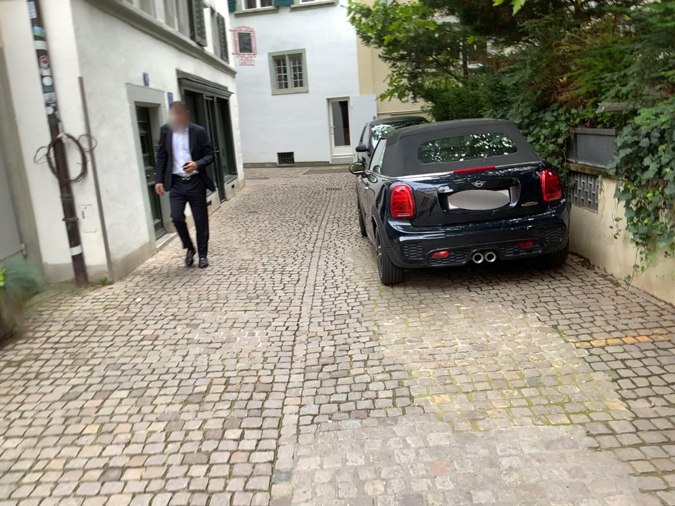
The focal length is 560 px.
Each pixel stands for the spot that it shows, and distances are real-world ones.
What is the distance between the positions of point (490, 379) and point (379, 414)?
68 centimetres

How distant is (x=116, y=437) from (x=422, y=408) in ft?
5.16

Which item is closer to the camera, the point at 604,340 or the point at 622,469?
the point at 622,469

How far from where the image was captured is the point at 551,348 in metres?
3.41

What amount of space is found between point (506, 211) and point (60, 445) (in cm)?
366

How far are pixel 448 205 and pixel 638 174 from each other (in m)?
1.39

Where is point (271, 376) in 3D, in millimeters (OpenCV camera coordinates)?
(-370, 761, 3443)

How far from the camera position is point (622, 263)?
4.52 m

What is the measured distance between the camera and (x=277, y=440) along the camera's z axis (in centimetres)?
274

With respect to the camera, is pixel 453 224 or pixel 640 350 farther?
pixel 453 224

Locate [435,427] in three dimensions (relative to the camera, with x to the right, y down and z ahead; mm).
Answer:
(499, 839, 2703)

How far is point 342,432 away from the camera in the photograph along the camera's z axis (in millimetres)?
2748

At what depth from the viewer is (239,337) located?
13.5ft

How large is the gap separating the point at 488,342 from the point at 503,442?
1.13 m

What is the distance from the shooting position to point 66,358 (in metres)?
3.94

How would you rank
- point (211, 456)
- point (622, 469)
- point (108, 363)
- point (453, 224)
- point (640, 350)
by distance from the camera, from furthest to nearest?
point (453, 224)
point (108, 363)
point (640, 350)
point (211, 456)
point (622, 469)

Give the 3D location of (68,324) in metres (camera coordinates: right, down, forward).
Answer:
(-2.19, 0.59, 4.66)

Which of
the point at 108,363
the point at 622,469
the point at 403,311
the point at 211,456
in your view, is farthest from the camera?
the point at 403,311

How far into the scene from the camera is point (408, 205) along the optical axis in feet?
15.2

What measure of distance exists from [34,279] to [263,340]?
2014mm

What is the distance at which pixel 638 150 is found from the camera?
4.01 metres

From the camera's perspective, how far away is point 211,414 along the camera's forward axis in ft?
9.99
